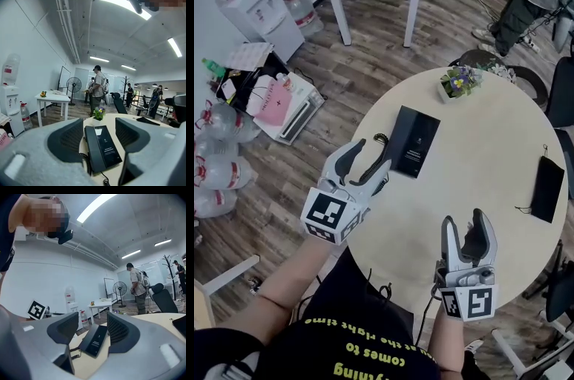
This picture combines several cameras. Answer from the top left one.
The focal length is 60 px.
What's the spatial distance between the point at (150, 60) and the point at (102, 37)? Measure in centimetres. Roughly is fine. Tell me briefly.
Close to 387cm.
Which is the more faraway one, the point at (156, 84) or the point at (102, 37)? Tell me briefly.
I think the point at (156, 84).
nearer the camera? the point at (130, 108) or the point at (91, 130)
Tell me briefly.
The nearer one is the point at (91, 130).
please estimate depth for the point at (150, 60)
Measure in centimetres. Roughly is fine. Tell me briefly.
About 289cm.
How far into the scene is the point at (117, 90), counting from the camera? Measure in centimetres. Roughly is fine. Tell me briefly.
It's about 493cm away.
the point at (63, 116) further than 270cm from cam
Write 1 for yes and 0 for no.
0
Estimate the true distance between the point at (117, 90) and the point at (63, 116). Measure in centimetres. Roughly is fine. Tell me briefly.
About 451cm.
